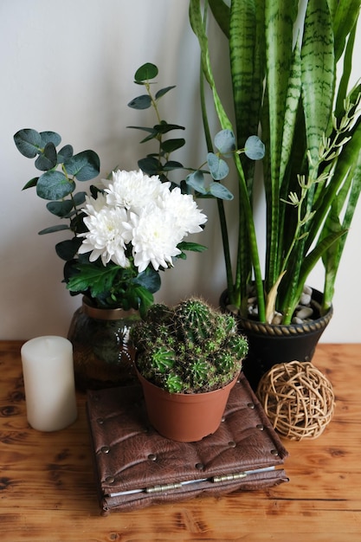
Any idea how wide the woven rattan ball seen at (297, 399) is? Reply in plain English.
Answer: Around 108mm across.
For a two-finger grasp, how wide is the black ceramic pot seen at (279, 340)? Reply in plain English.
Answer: It measures about 139mm.
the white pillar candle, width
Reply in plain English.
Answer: Roughly 65mm.
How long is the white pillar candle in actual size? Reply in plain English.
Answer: around 123mm
